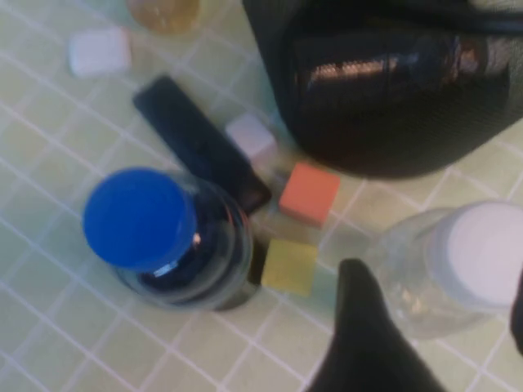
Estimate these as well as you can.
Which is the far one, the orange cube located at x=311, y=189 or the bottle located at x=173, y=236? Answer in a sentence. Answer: When the orange cube located at x=311, y=189 and the bottle located at x=173, y=236 are compared by camera distance, the farther is the orange cube.
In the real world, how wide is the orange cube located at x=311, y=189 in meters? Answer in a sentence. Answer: The span of the orange cube located at x=311, y=189 from edge to edge is 0.037 m.
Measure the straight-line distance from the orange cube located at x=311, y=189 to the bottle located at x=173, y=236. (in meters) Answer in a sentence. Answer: The bottle located at x=173, y=236 lies at a distance from the orange cube located at x=311, y=189 of about 0.194 m.
